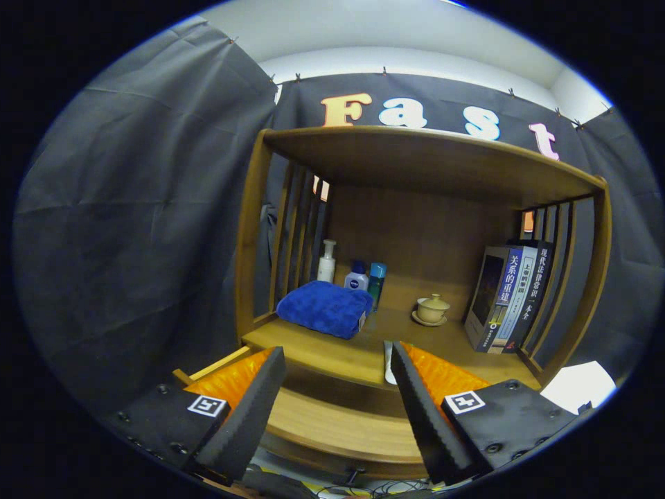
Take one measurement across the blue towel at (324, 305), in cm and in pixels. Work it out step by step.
True size ≈ 16.7 cm
Opposite edges: (286, 295), (360, 316)
Apparent size = √((360 - 286)² + (316 - 295)²) = 77 px
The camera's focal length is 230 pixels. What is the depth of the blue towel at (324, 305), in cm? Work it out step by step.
Distance from the camera = focal length × true size / apparent size = 230 × 16.7 / 77 = 49.9 cm
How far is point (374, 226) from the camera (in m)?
0.630
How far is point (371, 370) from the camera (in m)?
0.327
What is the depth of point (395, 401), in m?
0.347
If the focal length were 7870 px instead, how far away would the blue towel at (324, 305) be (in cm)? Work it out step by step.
Distance from the camera = focal length × true size / apparent size = 7870 × 16.7 / 77 = 1706.9 cm
